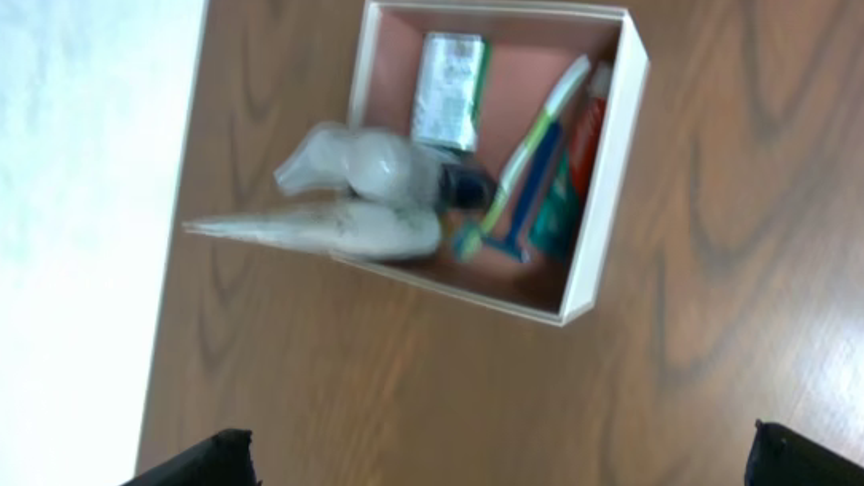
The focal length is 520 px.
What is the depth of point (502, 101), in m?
0.427
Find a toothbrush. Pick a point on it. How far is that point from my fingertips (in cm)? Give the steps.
Where the fingertips would meet: pixel (484, 453), depth ≈ 9.5 cm
Toothbrush: pixel (471, 236), depth ≈ 44.6 cm
Ahead = object depth − fingertip depth = 44.6 − 9.5 = 35.1 cm
Right of the fingertips ≈ -1.5 cm
Down from the fingertips ≈ -6.3 cm
Distance = √(ahead² + right² + down²) = √(35.1² + (-1.5)² + (-6.3)²) = 35.7 cm
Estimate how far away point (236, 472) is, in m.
0.088
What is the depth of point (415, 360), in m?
0.483
